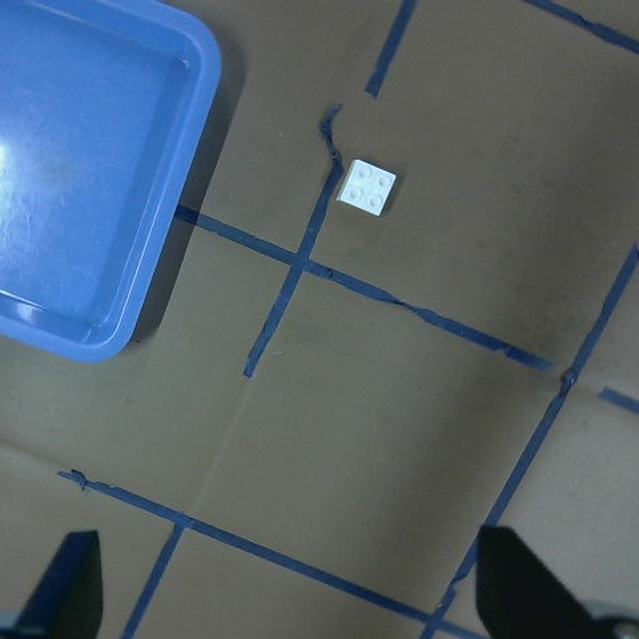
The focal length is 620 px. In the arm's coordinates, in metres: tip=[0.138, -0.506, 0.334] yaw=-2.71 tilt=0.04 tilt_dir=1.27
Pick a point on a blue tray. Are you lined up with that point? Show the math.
Blue tray: pixel (4, 143)
Spot straight below the gripper: (267, 340)
Error right in the image ≈ -0.200 m
Error up in the image ≈ 0.156 m
Image right, in the arm's axes = (cos(yaw), sin(yaw)) = (cos(-2.71), sin(-2.71)) = (-0.908, -0.418)
Image up, in the arm's axes = (-sin(yaw), cos(yaw)) = (0.418, -0.908)
Move = error right · image right + error up · image up = -0.200 · (-0.908, -0.418) + 0.156 · (0.418, -0.908) = (0.247, -0.058) m
Goal = tip + move = (0.138, -0.506) + (0.247, -0.058) = (0.385, -0.564) m
Length of the move = √(0.247² + (-0.058)²) = 0.254 m
Lined up (within 0.02 m)? 0.254 ≥ 0.02, so no
